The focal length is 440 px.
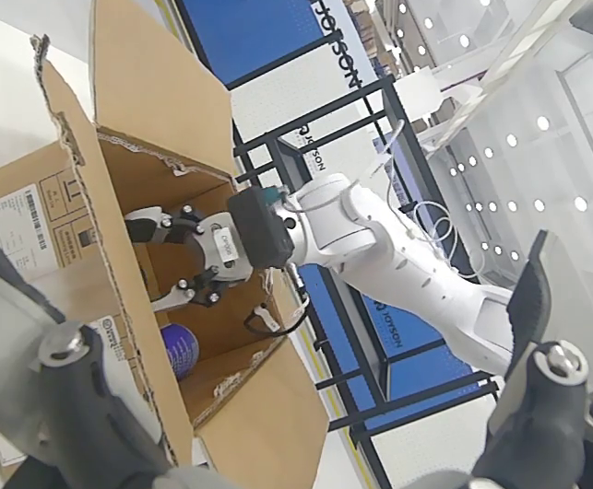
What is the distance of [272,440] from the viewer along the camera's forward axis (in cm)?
39.4

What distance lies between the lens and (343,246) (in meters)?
0.50

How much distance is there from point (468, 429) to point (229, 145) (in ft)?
10.79

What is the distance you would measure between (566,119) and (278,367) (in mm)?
5784

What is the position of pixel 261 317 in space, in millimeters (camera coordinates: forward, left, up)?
(551, 43, -89)

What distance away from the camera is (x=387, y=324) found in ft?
10.98

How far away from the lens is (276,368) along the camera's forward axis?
486 mm

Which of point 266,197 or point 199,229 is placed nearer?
point 266,197

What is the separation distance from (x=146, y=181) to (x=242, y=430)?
28.9 cm

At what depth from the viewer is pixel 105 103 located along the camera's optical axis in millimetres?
340

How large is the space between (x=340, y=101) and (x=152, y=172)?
73.5cm

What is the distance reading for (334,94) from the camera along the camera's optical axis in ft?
10.69

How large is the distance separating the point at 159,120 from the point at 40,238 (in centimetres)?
15.9

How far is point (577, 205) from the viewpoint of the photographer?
5.39 meters

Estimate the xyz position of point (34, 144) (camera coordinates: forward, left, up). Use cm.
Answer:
(49.6, 29.4, 11.2)

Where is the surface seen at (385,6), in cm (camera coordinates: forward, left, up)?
(543.4, -114.8, 306.6)

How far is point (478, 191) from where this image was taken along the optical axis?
601.5 centimetres

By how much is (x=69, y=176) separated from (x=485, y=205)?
6.37 metres

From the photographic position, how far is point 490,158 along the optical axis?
5.94 m

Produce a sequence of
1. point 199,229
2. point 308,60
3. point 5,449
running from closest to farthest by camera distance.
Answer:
point 5,449 < point 199,229 < point 308,60

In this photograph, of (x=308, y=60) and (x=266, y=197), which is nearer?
(x=266, y=197)

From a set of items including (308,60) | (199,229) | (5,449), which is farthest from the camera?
(308,60)

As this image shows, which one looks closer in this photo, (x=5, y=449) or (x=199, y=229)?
(x=5, y=449)
